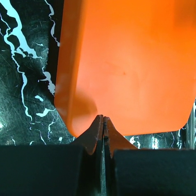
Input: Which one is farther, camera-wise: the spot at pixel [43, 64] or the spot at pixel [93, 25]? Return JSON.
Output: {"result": "spot at pixel [43, 64]"}
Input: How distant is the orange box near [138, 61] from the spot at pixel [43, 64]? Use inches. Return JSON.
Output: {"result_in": 4.2}
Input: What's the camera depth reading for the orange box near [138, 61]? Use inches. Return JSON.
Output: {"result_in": 6.3}
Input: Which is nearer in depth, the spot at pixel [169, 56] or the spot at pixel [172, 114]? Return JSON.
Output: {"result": "spot at pixel [169, 56]"}
